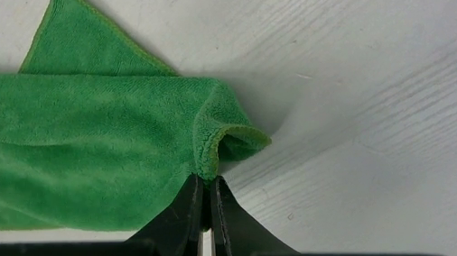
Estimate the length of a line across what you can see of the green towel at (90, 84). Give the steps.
True span ≈ 16.1 cm
Edge pixels: (89, 5), (92, 229)
Span in the image = √((92 - 89)² + (229 - 5)²) = 224 px
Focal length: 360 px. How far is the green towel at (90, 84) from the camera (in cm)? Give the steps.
Distance from the camera = focal length × true span / span in the image = 360 × 16.1 / 224 = 25.9 cm
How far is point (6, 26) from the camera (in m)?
0.262
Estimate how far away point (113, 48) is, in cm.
23.2
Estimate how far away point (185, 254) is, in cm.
6.9
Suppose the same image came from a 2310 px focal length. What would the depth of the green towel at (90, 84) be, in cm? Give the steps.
Distance from the camera = focal length × true span / span in the image = 2310 × 16.1 / 224 = 166.0 cm
